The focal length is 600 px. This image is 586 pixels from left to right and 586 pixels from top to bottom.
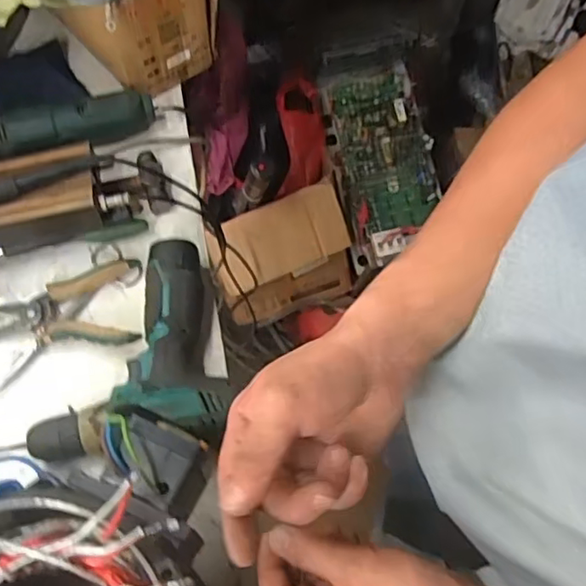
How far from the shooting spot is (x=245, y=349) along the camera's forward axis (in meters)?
1.42

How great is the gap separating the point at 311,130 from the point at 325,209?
164 millimetres

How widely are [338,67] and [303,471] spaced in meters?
1.06

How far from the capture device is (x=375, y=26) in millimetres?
1979

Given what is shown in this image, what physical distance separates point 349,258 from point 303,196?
0.20 m

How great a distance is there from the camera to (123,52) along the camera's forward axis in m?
0.66

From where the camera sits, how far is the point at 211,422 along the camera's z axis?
0.50 meters

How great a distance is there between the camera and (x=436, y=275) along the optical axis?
1.139ft

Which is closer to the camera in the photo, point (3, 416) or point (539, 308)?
point (539, 308)

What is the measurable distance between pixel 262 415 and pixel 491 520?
0.544 ft

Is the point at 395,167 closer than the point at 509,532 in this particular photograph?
No

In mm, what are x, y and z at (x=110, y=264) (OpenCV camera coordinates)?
(-184, -27, 598)

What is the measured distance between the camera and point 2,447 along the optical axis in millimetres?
495

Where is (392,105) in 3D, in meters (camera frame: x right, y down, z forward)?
(0.186, -0.354, 1.221)

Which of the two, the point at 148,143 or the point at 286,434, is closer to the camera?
the point at 286,434

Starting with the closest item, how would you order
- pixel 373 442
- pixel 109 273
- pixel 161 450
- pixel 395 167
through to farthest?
1. pixel 373 442
2. pixel 161 450
3. pixel 109 273
4. pixel 395 167

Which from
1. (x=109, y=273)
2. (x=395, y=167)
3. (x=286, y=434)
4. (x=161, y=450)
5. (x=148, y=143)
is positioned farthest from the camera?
(x=395, y=167)

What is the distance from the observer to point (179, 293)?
54.9 cm

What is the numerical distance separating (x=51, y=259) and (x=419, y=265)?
416 millimetres

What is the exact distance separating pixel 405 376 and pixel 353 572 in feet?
0.37

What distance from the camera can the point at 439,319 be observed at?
34.2 centimetres

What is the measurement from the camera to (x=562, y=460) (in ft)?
1.09

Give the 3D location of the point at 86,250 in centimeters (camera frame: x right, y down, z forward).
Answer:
(-21.7, -4.3, 61.9)
